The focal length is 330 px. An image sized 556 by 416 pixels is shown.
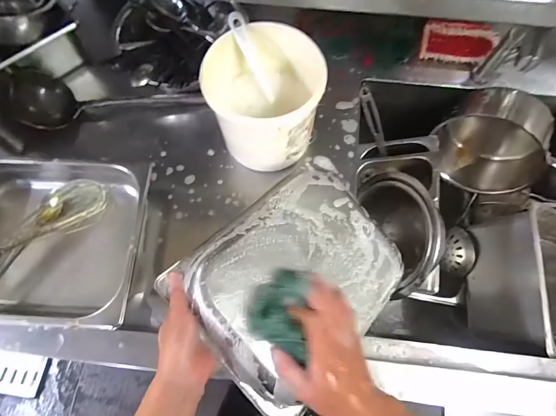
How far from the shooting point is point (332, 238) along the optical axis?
48.6 centimetres

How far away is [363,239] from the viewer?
50.5cm

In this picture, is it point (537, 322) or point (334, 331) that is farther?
point (537, 322)

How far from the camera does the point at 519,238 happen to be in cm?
60.2

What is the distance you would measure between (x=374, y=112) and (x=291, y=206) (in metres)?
0.360

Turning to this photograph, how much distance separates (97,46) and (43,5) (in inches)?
14.76

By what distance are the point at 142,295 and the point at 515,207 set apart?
76.3cm

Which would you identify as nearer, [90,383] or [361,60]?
[361,60]

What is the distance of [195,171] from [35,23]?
0.384 metres

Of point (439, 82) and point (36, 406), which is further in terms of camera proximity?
point (36, 406)

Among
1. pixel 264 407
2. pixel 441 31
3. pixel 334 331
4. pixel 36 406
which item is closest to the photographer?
pixel 334 331

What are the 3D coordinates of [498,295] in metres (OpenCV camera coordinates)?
(0.437, 0.173, 0.664)

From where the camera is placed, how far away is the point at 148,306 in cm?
54.8

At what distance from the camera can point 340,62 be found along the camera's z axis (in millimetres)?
716

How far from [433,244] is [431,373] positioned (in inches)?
40.59

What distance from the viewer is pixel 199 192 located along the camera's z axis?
61.5 centimetres

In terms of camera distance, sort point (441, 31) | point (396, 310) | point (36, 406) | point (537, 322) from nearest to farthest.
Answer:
point (537, 322), point (441, 31), point (396, 310), point (36, 406)

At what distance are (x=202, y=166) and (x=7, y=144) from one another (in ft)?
1.124

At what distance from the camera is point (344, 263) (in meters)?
0.482

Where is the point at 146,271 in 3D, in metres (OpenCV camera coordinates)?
(-0.223, 0.108, 0.569)

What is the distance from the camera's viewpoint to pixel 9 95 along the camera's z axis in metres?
0.600

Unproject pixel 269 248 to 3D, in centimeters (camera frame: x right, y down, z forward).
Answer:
(-1.2, 5.4, 44.9)

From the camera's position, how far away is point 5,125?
0.601 m
